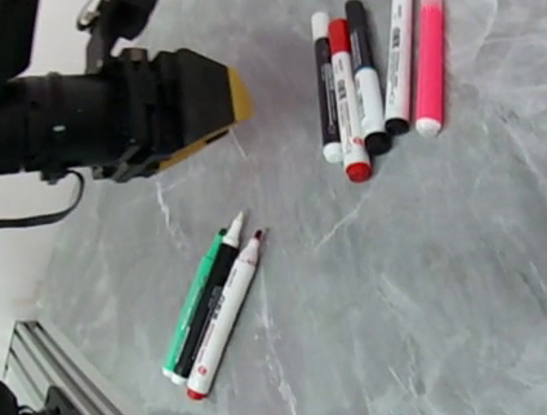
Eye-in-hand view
Of the point at 399,193 and the point at 123,402, which lies nearer to the camera?
A: the point at 123,402
B: the point at 399,193
B
Of the point at 328,201 and the point at 43,137, which lies nearer to the camera?
A: the point at 43,137
B: the point at 328,201
A
Of the point at 534,89 and the point at 26,254, which lies nearer to the camera?
A: the point at 534,89
B: the point at 26,254
A
What's the z-distance of the point at 85,279 from the camera?
A: 0.286 metres
B: 1.247 metres
C: 2.604 metres
D: 0.597 metres
D
Give me the direct distance from the point at 328,201 to the point at 534,89.
A: 0.152 metres
B: 0.092 metres
A
